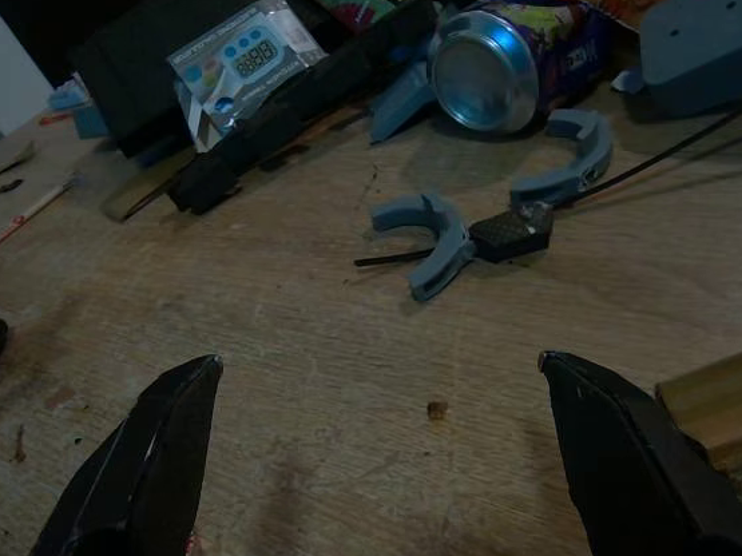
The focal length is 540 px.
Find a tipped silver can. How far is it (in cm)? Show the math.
Pixel: (492, 64)
Edge pixels: (483, 11), (483, 131)
Size in pixels = 131 - 11 = 120 px
Physical size: about 5.2 cm
Distance = focal length * physical size / size in pixels = 540 * 5.2 / 120 = 23.4 cm
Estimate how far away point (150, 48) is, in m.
0.407
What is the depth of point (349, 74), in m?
0.320
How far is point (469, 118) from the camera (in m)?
0.266
